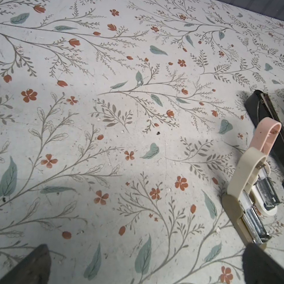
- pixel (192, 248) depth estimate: 200 mm
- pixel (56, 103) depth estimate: 230 mm
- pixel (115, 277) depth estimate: 170 mm
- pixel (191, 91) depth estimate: 306 mm
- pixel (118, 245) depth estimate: 182 mm
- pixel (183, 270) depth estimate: 188 mm
